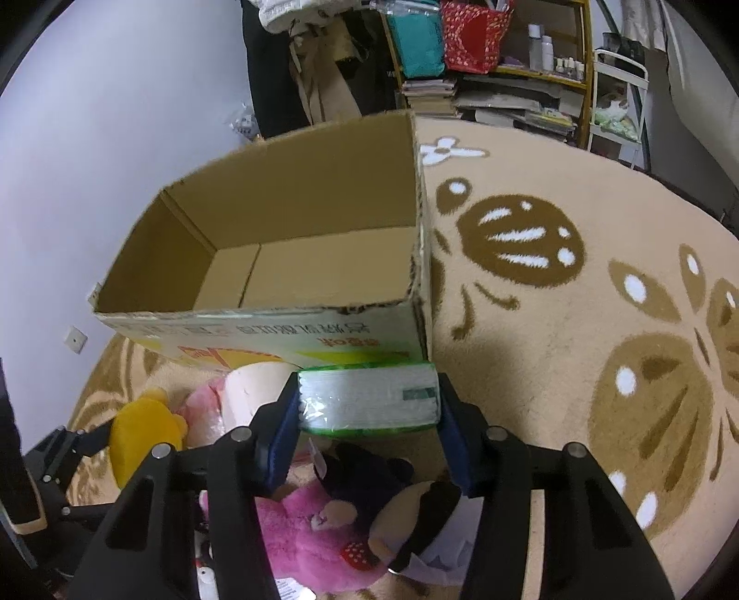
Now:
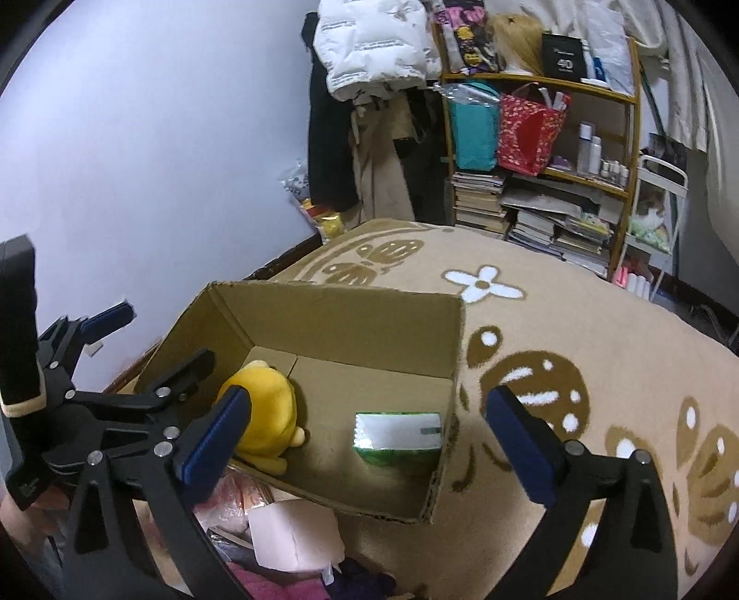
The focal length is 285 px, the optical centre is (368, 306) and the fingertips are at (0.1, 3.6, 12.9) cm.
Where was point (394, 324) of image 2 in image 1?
[347, 163]
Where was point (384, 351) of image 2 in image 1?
[344, 203]
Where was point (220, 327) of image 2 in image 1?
[179, 235]
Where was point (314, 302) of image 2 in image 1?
[262, 165]
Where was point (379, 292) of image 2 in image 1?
[323, 129]
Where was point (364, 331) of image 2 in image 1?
[318, 182]
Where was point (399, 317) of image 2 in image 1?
[350, 152]
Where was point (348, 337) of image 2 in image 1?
[304, 198]
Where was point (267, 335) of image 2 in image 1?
[226, 230]
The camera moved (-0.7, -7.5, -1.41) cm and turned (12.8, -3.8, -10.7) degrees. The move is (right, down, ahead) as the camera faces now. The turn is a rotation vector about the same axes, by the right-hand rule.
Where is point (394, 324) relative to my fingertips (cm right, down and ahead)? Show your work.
Match in image 1: (347, 163)
Lens distortion: too large to triangulate
Estimated depth ≈ 22.3 cm
Right of the camera = (x - centre x) · depth / focal length = (394 - 368) · 22.3 / 285 = 2.0 cm
Down from the camera = (y - centre y) · depth / focal length = (324 - 306) · 22.3 / 285 = 1.4 cm
From the fingertips = (right, down, depth) - fingertips = (2.0, 1.4, 22.3) - (0.1, 3.6, 12.9) = (1.9, -2.2, 9.4) cm
Between the fingers? no
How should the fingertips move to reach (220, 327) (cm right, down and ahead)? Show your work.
Match in image 1: (179, 235)
Lens distortion: too large to triangulate
Estimated depth ≈ 28.0 cm
Right of the camera ≈ -16.1 cm
Down from the camera ≈ 2.3 cm
From the fingertips = (right, down, depth) - fingertips = (-16.1, 2.3, 28.0) - (0.1, 3.6, 12.9) = (-16.2, -1.3, 15.1) cm
Between the fingers? no
